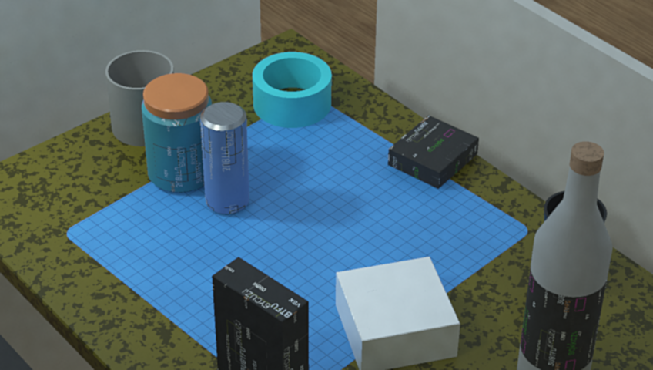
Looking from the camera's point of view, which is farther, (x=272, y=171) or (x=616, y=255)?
(x=272, y=171)

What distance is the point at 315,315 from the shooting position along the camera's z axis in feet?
5.194

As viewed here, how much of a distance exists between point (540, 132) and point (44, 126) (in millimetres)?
676

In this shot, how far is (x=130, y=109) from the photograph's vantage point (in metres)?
1.778

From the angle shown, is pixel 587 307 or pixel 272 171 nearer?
pixel 587 307

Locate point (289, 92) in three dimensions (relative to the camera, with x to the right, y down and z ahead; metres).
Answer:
(-0.047, -0.118, 1.823)

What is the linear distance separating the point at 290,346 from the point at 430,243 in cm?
35.2

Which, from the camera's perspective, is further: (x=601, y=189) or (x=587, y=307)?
(x=601, y=189)

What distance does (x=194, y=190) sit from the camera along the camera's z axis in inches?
68.77

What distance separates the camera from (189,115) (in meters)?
1.671

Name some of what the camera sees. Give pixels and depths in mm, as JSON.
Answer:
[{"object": "bottle", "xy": [568, 274], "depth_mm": 1376}]

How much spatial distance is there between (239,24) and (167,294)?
1.943 feet

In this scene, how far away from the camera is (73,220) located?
170.3 centimetres

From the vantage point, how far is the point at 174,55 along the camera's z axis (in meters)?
2.023

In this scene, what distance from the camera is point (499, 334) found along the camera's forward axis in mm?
1564

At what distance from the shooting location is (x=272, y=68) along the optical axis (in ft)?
6.172

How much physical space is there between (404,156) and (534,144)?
30.0 centimetres

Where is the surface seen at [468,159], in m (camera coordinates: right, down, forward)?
(0.178, -0.032, 1.788)
